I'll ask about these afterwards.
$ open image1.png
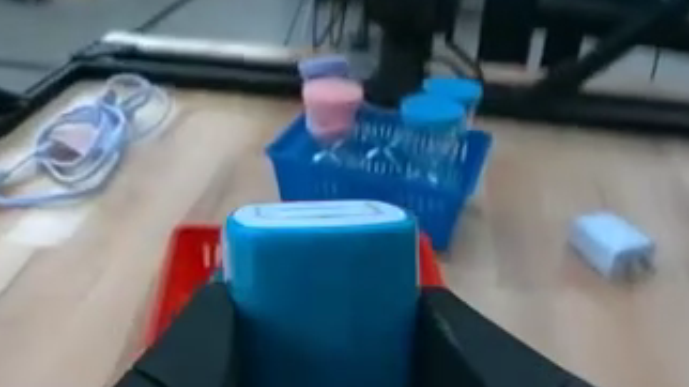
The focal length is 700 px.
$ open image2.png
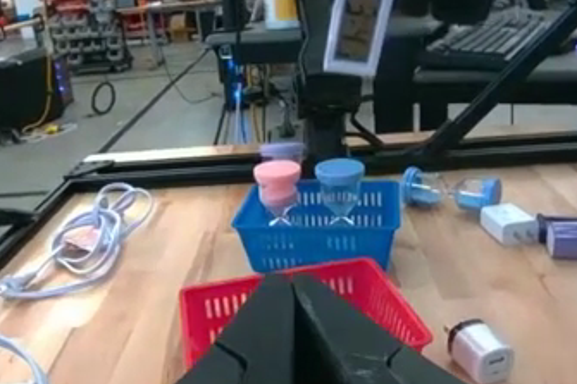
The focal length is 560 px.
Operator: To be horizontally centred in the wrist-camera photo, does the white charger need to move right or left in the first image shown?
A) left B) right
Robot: A) left
